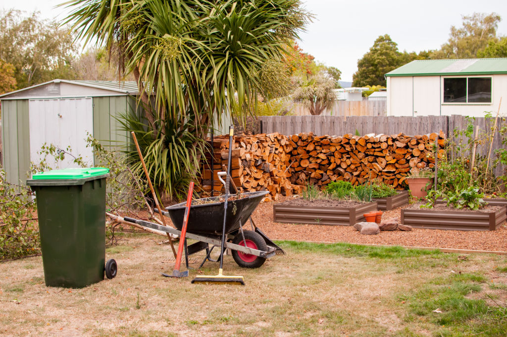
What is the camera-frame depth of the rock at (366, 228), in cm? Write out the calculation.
Edge pixels: (353, 227), (379, 227)
Real size across the line of sight ≈ 34.8 cm
Apparent size = 379 - 353 = 26 px
Focal length ≈ 490 px
Distance = focal length * real size / apparent size = 490 * 34.8 / 26 = 655.8 cm
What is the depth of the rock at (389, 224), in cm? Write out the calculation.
Edge pixels: (379, 224), (398, 224)
Real size across the line of sight ≈ 26.2 cm
Apparent size = 398 - 379 = 19 px
Distance = focal length * real size / apparent size = 490 * 26.2 / 19 = 675.7 cm
